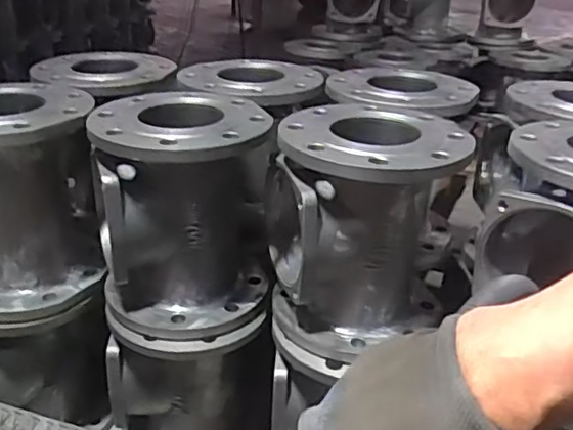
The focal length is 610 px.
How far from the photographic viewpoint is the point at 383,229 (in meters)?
0.69

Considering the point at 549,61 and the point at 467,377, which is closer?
the point at 467,377

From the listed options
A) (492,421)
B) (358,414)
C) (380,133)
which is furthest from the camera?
(380,133)

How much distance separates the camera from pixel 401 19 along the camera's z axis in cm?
204.0

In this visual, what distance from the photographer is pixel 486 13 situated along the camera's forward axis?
75.22 inches

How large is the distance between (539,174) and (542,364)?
0.40 m

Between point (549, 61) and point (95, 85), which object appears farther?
point (549, 61)

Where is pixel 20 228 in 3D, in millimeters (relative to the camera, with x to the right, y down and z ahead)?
(-324, 17, 733)

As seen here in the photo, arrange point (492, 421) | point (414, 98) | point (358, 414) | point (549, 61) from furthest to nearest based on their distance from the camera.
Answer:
point (549, 61)
point (414, 98)
point (358, 414)
point (492, 421)

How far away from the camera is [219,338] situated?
2.463 feet

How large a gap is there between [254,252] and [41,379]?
1.162ft

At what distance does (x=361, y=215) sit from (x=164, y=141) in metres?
0.23

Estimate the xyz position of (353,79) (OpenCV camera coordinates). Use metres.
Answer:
(0.100, -0.203, 0.915)

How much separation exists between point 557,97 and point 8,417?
0.81 meters

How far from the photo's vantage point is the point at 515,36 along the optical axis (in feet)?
6.39

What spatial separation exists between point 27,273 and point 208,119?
0.31 meters

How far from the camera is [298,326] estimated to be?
0.74m

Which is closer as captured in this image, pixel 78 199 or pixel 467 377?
pixel 467 377

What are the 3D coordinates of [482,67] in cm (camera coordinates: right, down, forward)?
(57.2, -43.2, 179.9)

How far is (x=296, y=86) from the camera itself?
0.88 m

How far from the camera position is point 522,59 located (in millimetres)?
1725

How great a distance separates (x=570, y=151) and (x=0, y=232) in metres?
0.67

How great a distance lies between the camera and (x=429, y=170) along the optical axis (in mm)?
610
